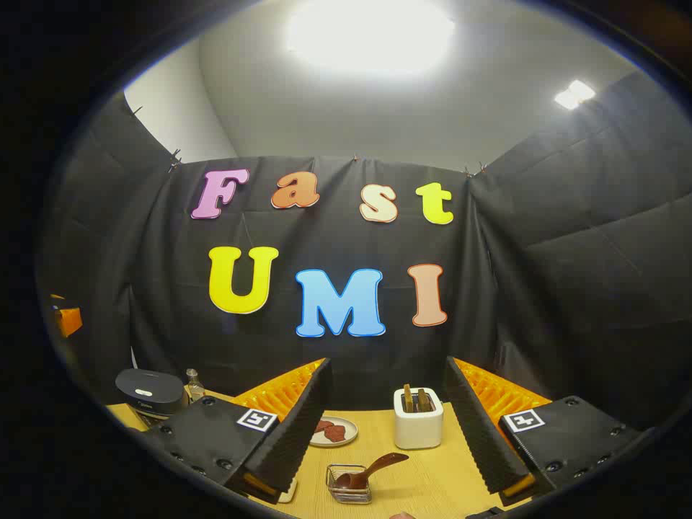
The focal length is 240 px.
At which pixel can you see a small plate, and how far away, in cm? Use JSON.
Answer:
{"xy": [349, 435], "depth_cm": 50.6}

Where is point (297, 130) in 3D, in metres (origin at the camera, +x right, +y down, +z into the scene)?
(-0.719, -1.870, 2.495)

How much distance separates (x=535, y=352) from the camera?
23.53 inches

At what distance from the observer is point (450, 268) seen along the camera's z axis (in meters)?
1.027

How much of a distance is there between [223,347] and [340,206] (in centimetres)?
93.0

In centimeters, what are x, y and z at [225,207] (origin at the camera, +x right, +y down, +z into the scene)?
(-64.3, -29.9, 105.7)

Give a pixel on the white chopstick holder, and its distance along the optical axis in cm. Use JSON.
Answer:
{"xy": [418, 427], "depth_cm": 38.7}

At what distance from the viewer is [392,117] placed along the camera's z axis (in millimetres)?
2089

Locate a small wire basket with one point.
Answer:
(349, 494)

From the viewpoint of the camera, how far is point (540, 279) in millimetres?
651

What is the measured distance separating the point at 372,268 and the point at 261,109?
2675 millimetres

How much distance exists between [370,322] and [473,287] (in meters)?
0.521

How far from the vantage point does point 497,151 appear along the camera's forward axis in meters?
2.109

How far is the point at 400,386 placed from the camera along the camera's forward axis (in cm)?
83.2

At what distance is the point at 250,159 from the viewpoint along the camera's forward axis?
1.196 meters

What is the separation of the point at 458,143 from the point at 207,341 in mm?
3124

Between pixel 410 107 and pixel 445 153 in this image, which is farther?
pixel 445 153

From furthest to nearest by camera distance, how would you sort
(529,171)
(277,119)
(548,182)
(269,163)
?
(277,119)
(269,163)
(529,171)
(548,182)

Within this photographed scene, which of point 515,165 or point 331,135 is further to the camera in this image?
point 331,135

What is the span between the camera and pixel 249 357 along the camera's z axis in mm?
833
